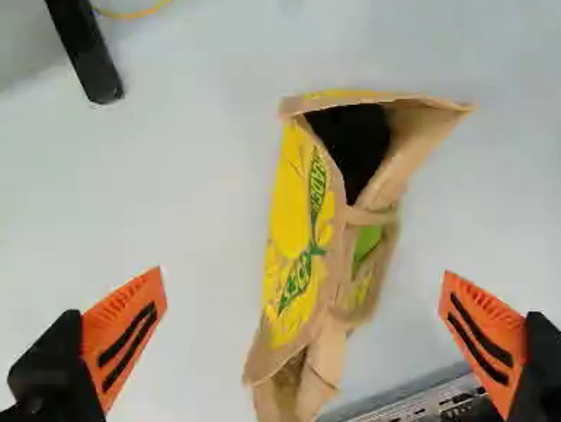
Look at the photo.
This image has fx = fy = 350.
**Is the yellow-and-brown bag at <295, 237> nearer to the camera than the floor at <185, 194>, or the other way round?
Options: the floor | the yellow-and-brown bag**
the yellow-and-brown bag

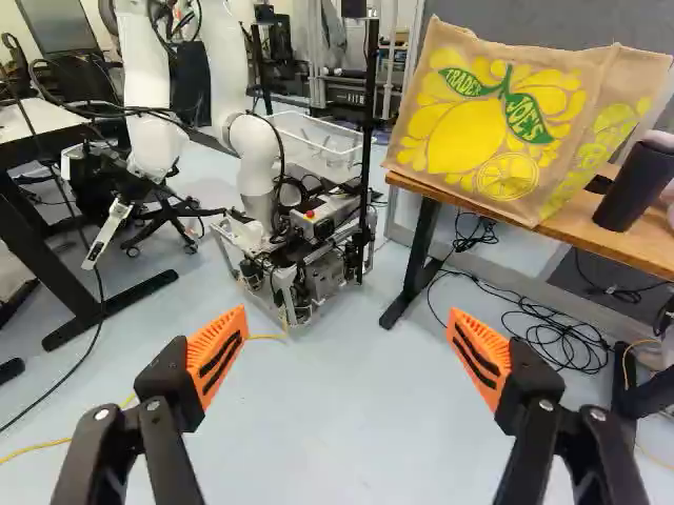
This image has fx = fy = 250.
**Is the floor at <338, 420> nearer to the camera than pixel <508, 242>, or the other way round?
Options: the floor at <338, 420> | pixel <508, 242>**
the floor at <338, 420>

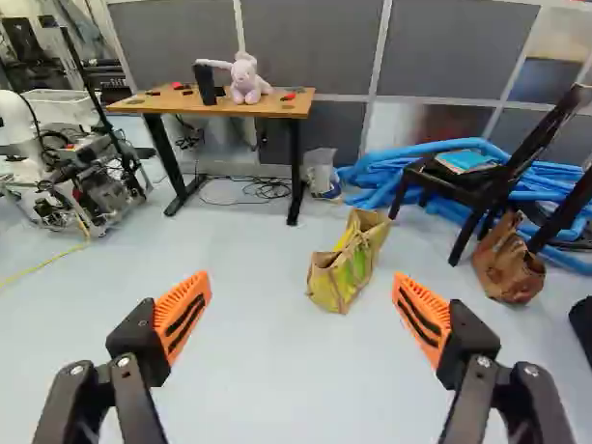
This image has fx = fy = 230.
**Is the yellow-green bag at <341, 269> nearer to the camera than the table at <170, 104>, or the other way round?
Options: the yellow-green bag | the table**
the yellow-green bag

